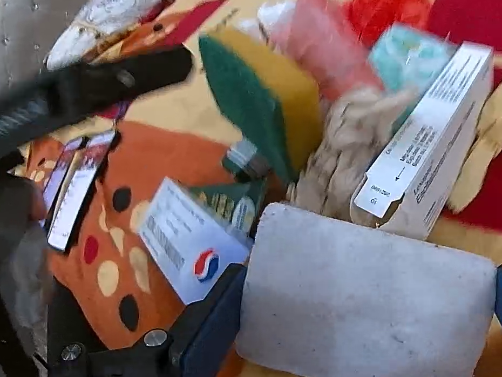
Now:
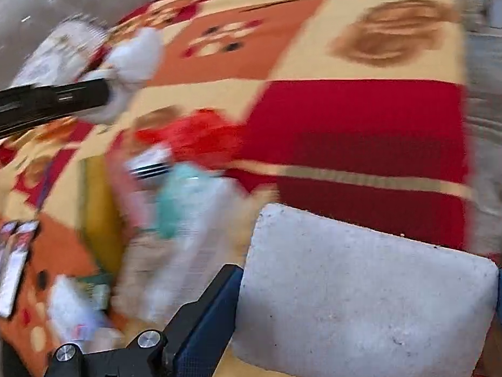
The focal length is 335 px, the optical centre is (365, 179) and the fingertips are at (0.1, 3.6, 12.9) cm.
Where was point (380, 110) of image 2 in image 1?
out of view
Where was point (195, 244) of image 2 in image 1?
[457, 114]
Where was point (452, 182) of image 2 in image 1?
out of view
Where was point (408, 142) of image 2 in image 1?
out of view
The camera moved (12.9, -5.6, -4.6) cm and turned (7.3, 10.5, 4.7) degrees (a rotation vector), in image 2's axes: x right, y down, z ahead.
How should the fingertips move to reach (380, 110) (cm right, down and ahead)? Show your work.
In image 1: out of view, so can't triangulate
Estimated depth ≈ 32.1 cm
Right of the camera ≈ 1.5 cm
Down from the camera ≈ -6.8 cm
Offset = (right, down, depth) - fingertips = (1.5, -6.8, 32.1) - (0.1, 3.6, 12.9) = (1.4, -10.4, 19.2) cm
Between the fingers? no
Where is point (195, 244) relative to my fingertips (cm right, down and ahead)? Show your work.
In image 1: (457, 114)
Lens distortion: too large to triangulate
Estimated depth ≈ 20.8 cm
Right of the camera ≈ -11.8 cm
Down from the camera ≈ 4.5 cm
Offset = (right, down, depth) - fingertips = (-11.8, 4.5, 20.8) - (0.1, 3.6, 12.9) = (-11.9, 0.9, 7.9) cm
Between the fingers? no
